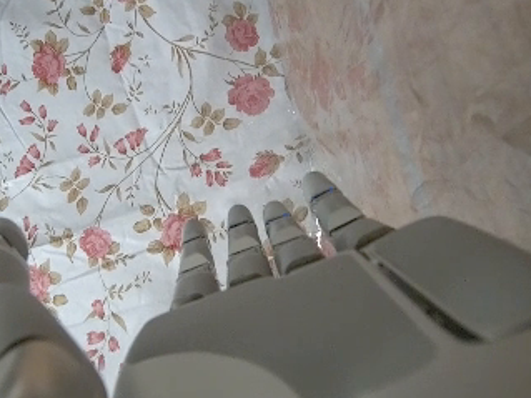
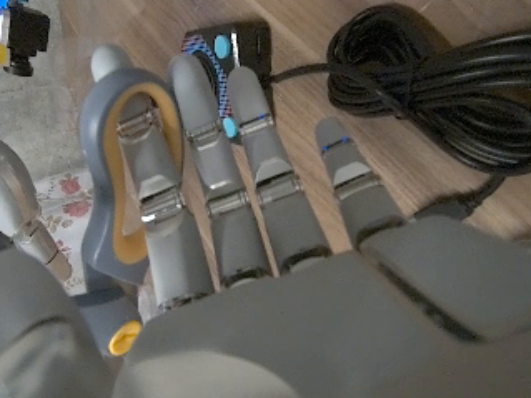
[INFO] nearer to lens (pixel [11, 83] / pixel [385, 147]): Pixel [385, 147].
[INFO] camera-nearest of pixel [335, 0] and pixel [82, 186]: Pixel [335, 0].
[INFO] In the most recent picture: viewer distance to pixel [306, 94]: 28.4 cm.
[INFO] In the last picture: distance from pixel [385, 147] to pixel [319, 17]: 9.0 cm.
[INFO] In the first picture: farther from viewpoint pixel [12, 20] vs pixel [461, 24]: Pixel [12, 20].
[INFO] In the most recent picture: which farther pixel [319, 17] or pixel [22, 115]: Pixel [22, 115].
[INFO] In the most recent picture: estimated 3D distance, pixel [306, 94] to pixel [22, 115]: 88.7 cm.
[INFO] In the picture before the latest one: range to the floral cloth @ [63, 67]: 55.0 cm.
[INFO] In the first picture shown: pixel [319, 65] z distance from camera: 38.6 cm.
